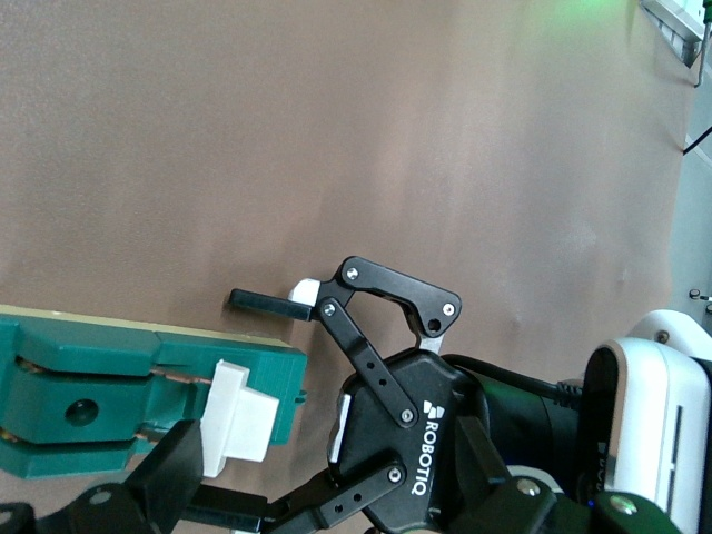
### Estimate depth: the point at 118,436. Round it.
about 6 in

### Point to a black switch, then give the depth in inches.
black switch not visible

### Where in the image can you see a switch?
111,389

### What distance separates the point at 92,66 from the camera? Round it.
about 7 in

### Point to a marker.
marker not found

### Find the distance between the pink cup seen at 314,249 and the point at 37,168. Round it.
pink cup not visible

